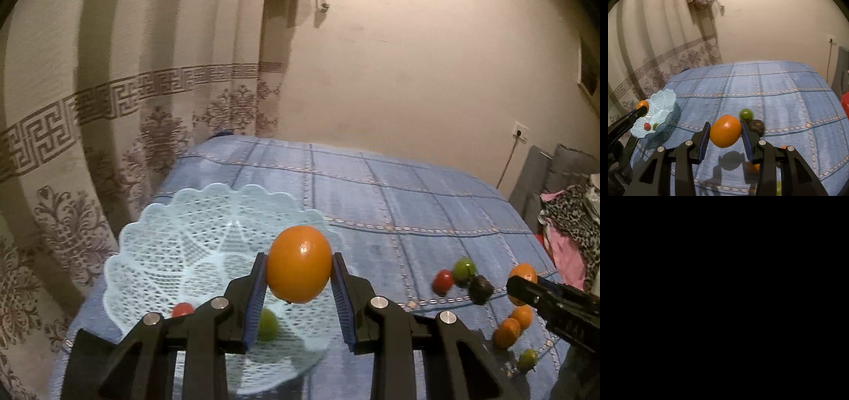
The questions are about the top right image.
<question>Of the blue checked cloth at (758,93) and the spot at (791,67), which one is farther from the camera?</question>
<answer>the spot at (791,67)</answer>
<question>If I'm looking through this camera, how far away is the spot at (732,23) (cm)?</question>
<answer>84.9 cm</answer>
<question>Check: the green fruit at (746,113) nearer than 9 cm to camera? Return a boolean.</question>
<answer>false</answer>
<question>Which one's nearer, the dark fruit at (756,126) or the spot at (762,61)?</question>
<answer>the dark fruit at (756,126)</answer>
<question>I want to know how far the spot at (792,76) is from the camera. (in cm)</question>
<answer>31.1 cm</answer>
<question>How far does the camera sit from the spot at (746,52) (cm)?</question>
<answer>104.3 cm</answer>
